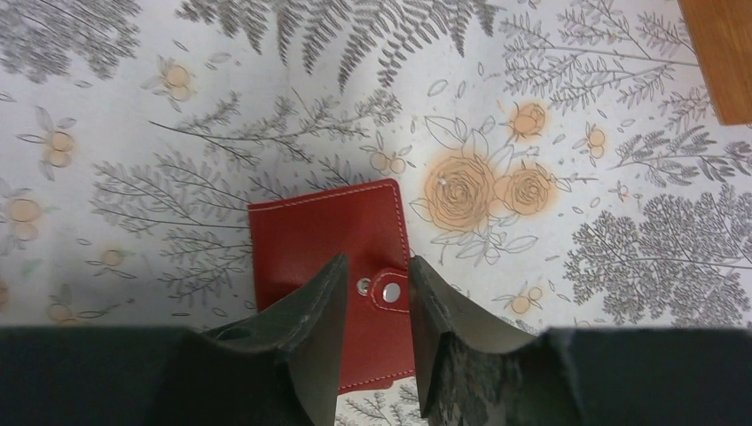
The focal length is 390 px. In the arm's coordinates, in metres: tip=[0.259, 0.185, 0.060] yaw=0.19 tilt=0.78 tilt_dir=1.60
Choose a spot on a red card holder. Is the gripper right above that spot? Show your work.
Red card holder: at (346, 221)
Spot straight below the gripper: (365, 245)
Error right in the image ~ -0.010 m
Error up in the image ~ 0.013 m
Image right, in the arm's axes = (cos(yaw), sin(yaw)) = (cos(0.19), sin(0.19)) = (0.982, 0.189)
Image up, in the arm's axes = (-sin(yaw), cos(yaw)) = (-0.189, 0.982)
Move = error right * image right + error up * image up = -0.010 * (0.982, 0.189) + 0.013 * (-0.189, 0.982) = (-0.012, 0.011) m
Target = tip + move = (0.259, 0.185) + (-0.012, 0.011) = (0.247, 0.196) m
Length of the move = sqrt((-0.012)**2 + 0.011**2) = 0.016 m
Lined up (within 0.02 m)? 0.016 < 0.02, so yes
